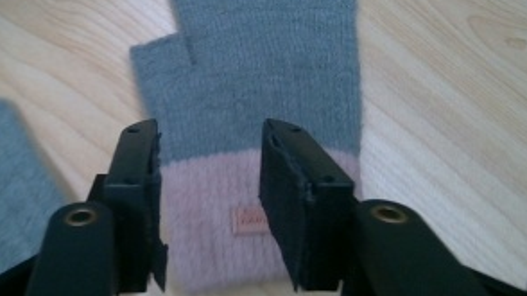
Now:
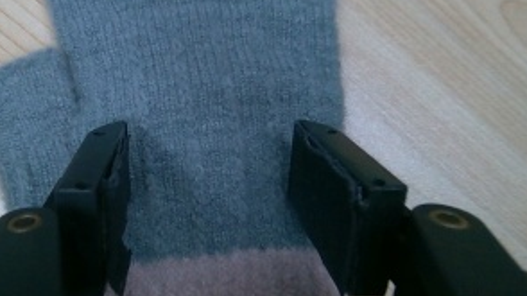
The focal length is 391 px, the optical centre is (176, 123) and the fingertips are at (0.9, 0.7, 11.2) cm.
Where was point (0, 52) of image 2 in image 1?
[141, 38]
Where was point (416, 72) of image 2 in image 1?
[410, 58]
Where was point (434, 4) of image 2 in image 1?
[422, 17]
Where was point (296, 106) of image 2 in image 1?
[329, 71]
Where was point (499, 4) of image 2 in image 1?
[467, 18]
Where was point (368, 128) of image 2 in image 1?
[376, 90]
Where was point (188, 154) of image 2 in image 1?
[262, 91]
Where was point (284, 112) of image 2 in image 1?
[321, 74]
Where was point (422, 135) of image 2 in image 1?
[413, 97]
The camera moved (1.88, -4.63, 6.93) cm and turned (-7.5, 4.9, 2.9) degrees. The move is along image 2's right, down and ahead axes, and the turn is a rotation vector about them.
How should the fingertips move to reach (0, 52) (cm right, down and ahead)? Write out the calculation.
In image 1: (141, 38)
Lens distortion: small
With the camera's turn undone = (141, 38) rotated by (7.5, -4.9, -2.9) degrees = (99, -16)
Disparity in x = 99 − 0 = 99 px
Pixels from centre = 99 − 176 = -77 px
Depth = (focal length × move right − pixels from centre × move ahead) ÷ disparity = (391 × 1.88 − (-77) × 6.93) ÷ 99 = (735.08 − (-533.61)) ÷ 99 = 1268.69 ÷ 99 = 12.8 cm
Right of the camera = (x − centre x) × depth ÷ focal length = (0 − 176) × 12.8 ÷ 391 = -5.8 cm
Down from the camera = (y − centre y) × depth ÷ focal length = (52 − 123) × 12.8 ÷ 391 = -2.3 cm
From the fingertips = (right, down, depth) − fingertips = (-5.8, -2.3, 12.8) − (0.9, 0.7, 11.2) = (-6.7, -3.0, 1.6) cm
Between the fingers? no
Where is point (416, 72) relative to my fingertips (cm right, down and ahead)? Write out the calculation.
In image 1: (410, 58)
Lens distortion: small
With the camera's turn undone = (410, 58) rotated by (7.5, -4.9, -2.9) degrees = (369, -3)
Disparity in y = -3 − 72 = -75 px
Pixels from centre = -3 − 123 = -126 px
Depth = (focal length × move down − pixels from centre × move ahead) ÷ disparity = (391 × (-4.63) − (-126) × 6.93) ÷ (-75) = (-1810.33 − (-873.18)) ÷ (-75) = -937.15 ÷ (-75) = 12.5 cm
Right of the camera = (x − centre x) × depth ÷ focal length = (416 − 176) × 12.5 ÷ 391 = 7.7 cm
Down from the camera = (y − centre y) × depth ÷ focal length = (72 − 123) × 12.5 ÷ 391 = -1.6 cm
From the fingertips = (right, down, depth) − fingertips = (7.7, -1.6, 12.5) − (0.9, 0.7, 11.2) = (6.8, -2.3, 1.3) cm
Between the fingers? no
